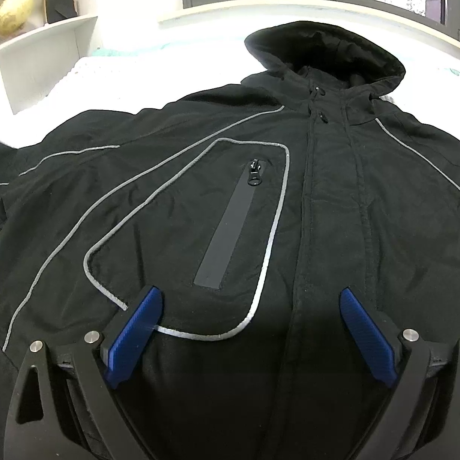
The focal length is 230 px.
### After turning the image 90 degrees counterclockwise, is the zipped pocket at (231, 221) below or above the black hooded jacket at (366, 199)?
below

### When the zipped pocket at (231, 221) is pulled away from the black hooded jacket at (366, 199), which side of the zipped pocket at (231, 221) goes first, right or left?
left

